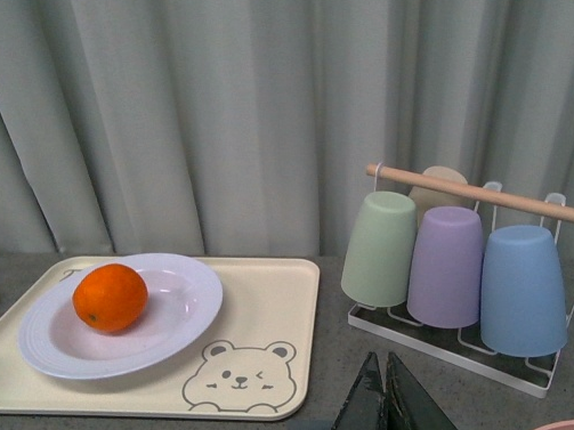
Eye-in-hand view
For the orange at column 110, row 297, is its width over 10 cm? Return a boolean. False
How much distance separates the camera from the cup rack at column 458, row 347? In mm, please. Roughly 506 mm from the viewpoint.
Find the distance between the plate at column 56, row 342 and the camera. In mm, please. Roughly 496 mm from the viewpoint.
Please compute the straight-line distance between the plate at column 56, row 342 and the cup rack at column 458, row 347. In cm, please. Somewhere around 44.4 cm.
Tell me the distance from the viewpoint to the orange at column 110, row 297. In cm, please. Roughly 50.1 cm.
